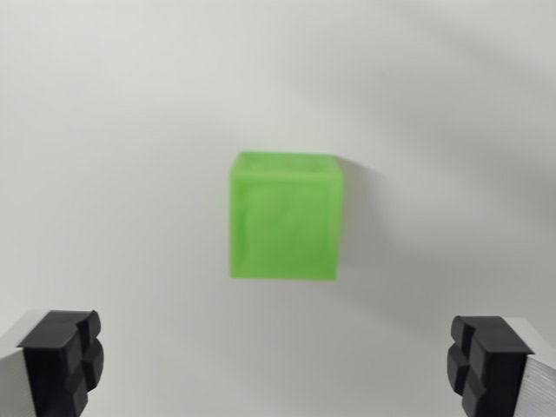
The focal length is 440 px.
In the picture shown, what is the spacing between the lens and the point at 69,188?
0.839ft

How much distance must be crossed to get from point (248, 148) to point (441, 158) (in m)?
0.111

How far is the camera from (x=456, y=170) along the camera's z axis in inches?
10.00

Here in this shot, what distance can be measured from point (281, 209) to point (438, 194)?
106 millimetres

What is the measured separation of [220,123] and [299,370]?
0.548ft

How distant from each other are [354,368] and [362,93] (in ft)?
0.577

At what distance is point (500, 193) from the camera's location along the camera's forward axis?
0.258 m

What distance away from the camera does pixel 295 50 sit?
0.772 ft

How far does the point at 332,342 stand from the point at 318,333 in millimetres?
11

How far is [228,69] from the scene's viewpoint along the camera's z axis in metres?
0.238

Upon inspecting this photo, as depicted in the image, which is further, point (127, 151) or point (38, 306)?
point (38, 306)

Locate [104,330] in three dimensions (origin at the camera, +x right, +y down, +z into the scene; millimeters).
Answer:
(-115, 77, 282)

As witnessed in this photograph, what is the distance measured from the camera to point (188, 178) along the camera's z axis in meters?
0.254

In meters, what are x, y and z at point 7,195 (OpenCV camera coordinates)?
(-0.161, -0.008, 0.257)

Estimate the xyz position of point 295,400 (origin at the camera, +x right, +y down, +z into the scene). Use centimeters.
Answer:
(0.8, 12.8, 29.8)

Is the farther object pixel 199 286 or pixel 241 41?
pixel 199 286

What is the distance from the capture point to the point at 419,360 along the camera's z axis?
28.9 cm

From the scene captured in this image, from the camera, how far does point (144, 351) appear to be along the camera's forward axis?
287mm

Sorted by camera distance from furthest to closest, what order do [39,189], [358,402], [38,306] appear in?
[358,402] → [38,306] → [39,189]

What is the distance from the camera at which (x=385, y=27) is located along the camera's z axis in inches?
9.14

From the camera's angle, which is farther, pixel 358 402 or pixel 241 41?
pixel 358 402

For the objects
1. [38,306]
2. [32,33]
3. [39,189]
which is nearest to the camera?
[32,33]
